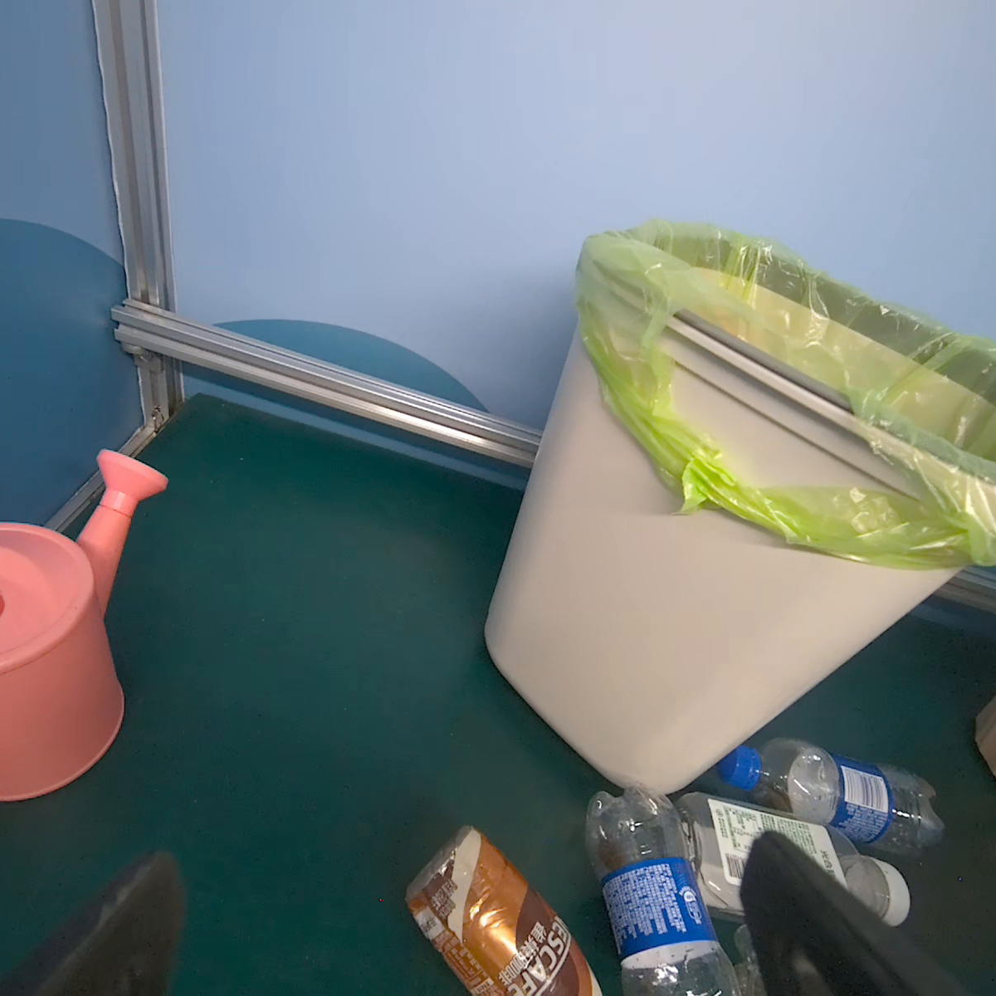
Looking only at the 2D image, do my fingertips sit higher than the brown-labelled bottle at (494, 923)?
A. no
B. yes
B

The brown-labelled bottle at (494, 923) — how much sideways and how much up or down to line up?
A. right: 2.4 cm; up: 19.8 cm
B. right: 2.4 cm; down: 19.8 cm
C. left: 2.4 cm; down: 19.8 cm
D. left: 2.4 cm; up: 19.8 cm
B

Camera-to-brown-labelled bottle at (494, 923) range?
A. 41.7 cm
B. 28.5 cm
B

